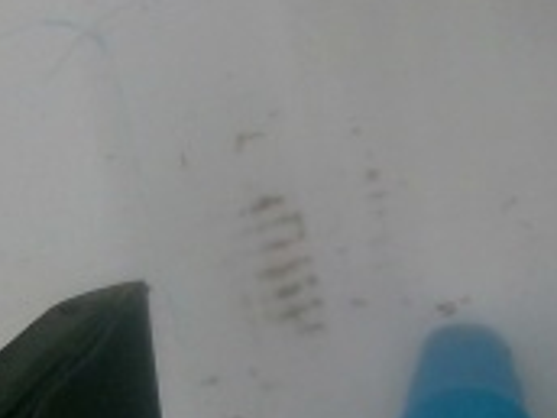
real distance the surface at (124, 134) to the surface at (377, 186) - 132 millimeters.
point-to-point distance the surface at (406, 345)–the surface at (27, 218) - 208 millimeters.
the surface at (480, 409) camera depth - 200 millimeters.
